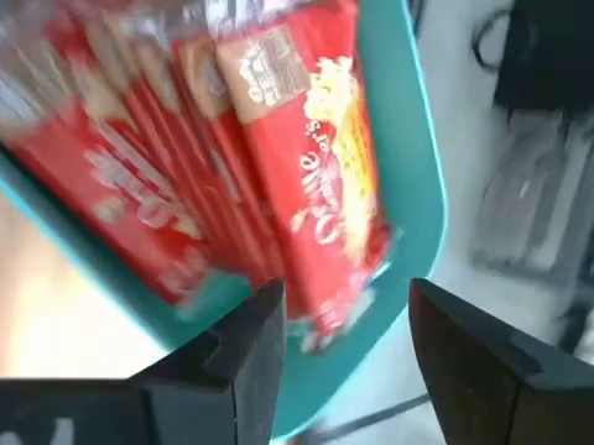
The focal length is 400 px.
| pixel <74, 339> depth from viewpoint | 24.8 cm. |
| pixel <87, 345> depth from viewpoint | 25.4 cm. |
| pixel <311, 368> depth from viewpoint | 24.5 cm. |
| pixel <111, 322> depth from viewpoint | 26.0 cm. |
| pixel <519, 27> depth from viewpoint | 189.3 cm. |
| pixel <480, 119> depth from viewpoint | 204.6 cm. |
